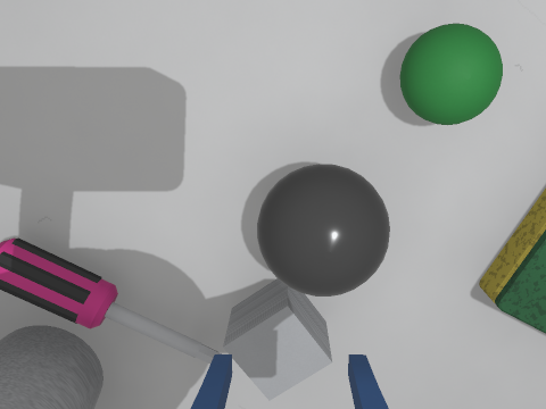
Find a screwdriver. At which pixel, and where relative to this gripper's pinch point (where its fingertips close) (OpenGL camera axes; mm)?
(73,293), offset (-96, 5, -84)

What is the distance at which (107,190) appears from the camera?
226 mm

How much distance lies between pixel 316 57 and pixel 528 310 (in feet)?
0.501

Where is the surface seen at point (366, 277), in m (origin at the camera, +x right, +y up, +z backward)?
(0.038, -0.030, -0.185)

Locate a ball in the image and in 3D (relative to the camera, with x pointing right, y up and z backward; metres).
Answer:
(323, 230), at (0.019, -0.010, -0.170)

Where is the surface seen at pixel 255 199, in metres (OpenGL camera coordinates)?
(-0.008, 0.002, -0.225)

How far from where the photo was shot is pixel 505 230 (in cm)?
22.6

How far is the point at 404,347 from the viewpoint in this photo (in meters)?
0.246

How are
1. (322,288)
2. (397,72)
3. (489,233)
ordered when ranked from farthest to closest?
(489,233)
(397,72)
(322,288)

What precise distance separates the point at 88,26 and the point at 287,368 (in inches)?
6.88

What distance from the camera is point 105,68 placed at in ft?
0.689

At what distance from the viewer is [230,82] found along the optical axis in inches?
8.26

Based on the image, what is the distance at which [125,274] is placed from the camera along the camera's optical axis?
238 mm

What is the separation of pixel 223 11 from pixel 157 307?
0.148m

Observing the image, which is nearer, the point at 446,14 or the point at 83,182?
the point at 446,14

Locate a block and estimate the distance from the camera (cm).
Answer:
(278, 339), 20.6 cm

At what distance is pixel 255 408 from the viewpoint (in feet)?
0.851

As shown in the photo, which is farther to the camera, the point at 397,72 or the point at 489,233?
the point at 489,233

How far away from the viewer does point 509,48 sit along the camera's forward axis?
0.201m
